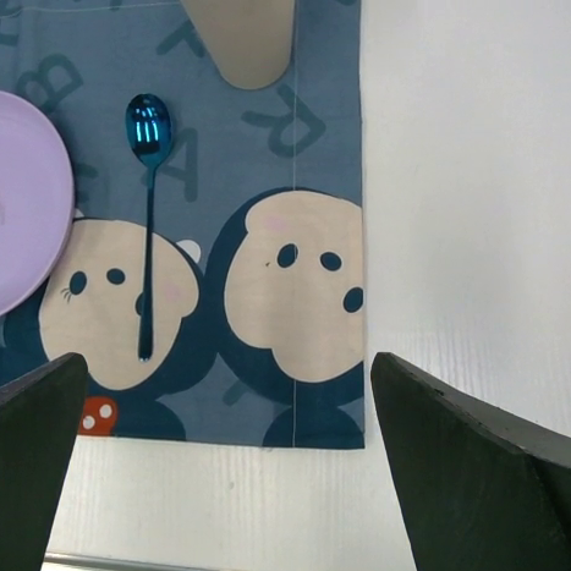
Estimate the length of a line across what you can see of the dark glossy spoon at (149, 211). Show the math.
Physical span: about 20.2 cm
Endpoints: (149, 94), (149, 357)
Span in the image = 357 - 94 = 263 px
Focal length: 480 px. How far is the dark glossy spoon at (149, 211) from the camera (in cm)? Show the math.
Distance = focal length * physical span / span in the image = 480 * 20.2 / 263 = 36.9 cm
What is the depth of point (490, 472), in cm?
8.3
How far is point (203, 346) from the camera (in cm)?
35.7
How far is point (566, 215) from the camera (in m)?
0.330
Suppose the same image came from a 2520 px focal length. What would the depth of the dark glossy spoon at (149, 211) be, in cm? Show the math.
Distance = focal length * physical span / span in the image = 2520 * 20.2 / 263 = 193.6 cm
